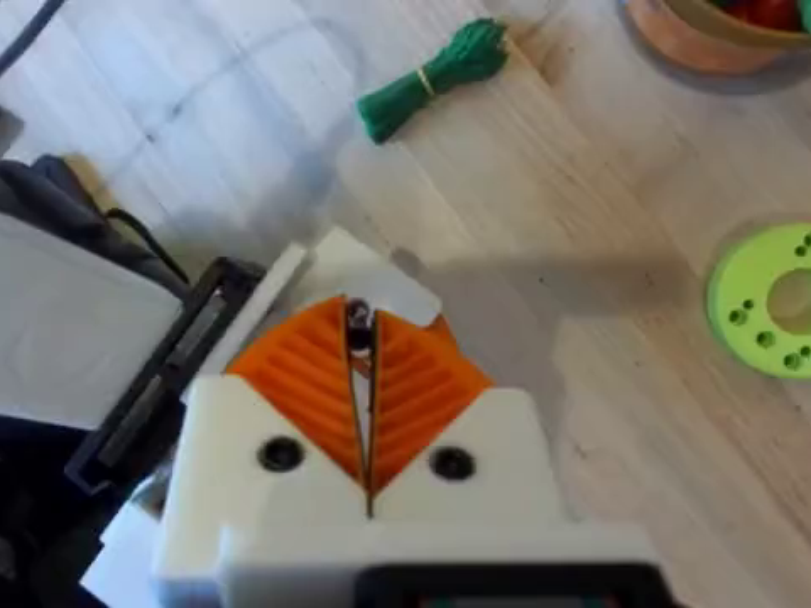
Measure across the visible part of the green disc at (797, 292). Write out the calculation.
Real size: about 8.6 cm
Edge pixels: (797, 223), (797, 377)
Size in pixels = 377 - 223 = 154 px
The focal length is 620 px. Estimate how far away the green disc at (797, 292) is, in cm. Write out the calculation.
Depth = focal length * real size / size in pixels = 620 * 8.6 / 154 = 34.6 cm
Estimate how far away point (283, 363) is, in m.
0.17
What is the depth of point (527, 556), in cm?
10.5
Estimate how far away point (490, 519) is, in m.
0.12
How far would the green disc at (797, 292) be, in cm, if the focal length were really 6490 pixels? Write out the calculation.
Depth = focal length * real size / size in pixels = 6490 * 8.6 / 154 = 362.4 cm
